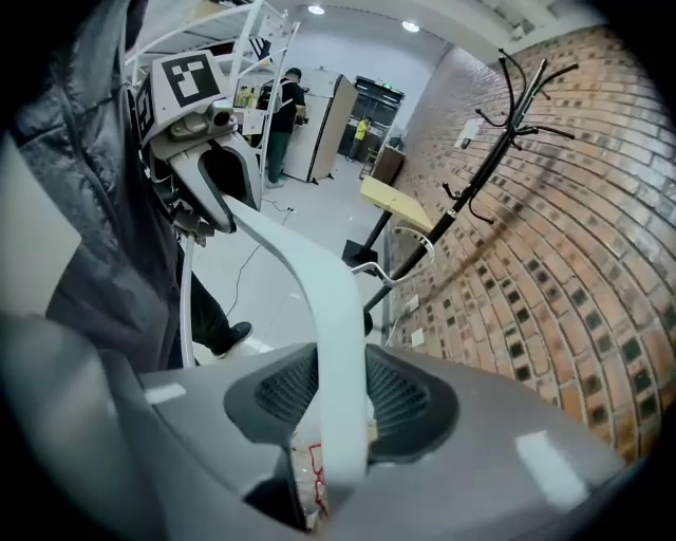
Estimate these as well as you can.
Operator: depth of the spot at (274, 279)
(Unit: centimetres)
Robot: It's 118.3 centimetres away.
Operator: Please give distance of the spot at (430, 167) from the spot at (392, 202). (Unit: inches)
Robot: It's about 37.9 inches.
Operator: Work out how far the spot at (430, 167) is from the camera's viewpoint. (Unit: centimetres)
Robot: Estimated at 146.8 centimetres.
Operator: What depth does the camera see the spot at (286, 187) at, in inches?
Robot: Looks like 88.3 inches.
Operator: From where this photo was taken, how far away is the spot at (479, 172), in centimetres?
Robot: The depth is 40.3 centimetres.
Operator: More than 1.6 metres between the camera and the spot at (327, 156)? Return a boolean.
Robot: True
